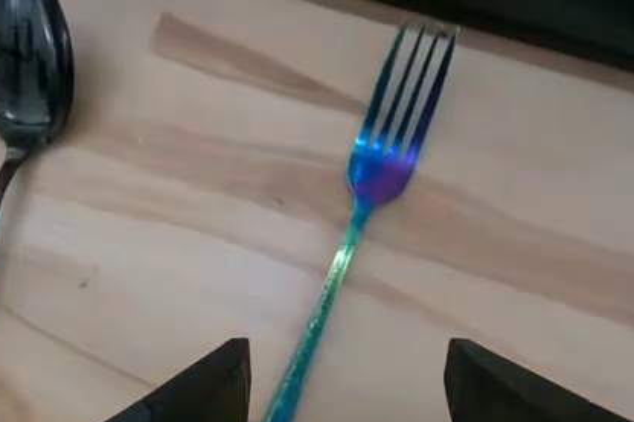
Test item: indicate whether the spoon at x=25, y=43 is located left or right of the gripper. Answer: Left.
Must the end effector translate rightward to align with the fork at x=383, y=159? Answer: Yes.
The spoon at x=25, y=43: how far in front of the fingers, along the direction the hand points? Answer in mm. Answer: 109 mm.
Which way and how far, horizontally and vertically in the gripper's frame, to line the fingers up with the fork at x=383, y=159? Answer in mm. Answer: 21 mm right, 31 mm up.
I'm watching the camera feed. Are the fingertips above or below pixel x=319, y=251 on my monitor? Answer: Below.
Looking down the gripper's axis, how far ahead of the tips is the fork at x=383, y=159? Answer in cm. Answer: 9.7 cm.
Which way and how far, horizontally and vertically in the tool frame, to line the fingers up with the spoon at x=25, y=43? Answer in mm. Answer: 115 mm left, 73 mm up.
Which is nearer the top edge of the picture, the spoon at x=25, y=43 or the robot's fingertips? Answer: The spoon at x=25, y=43.
